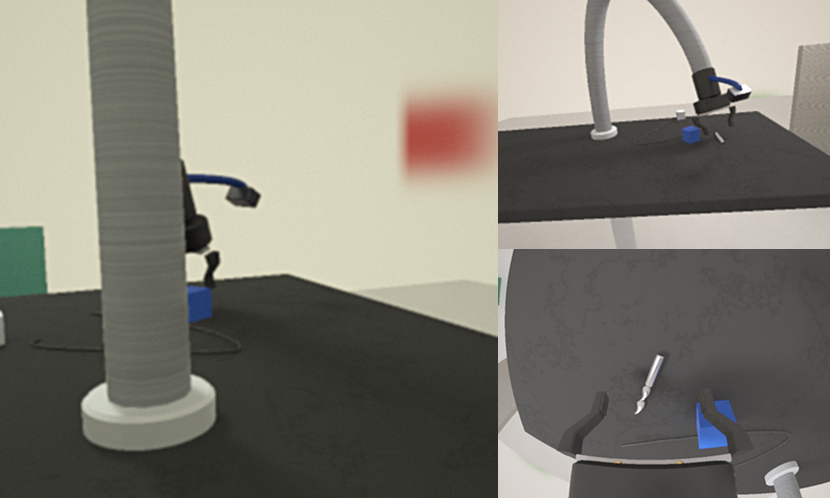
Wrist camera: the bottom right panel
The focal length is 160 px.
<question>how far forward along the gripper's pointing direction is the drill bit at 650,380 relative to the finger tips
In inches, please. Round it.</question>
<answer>About 1 in.</answer>
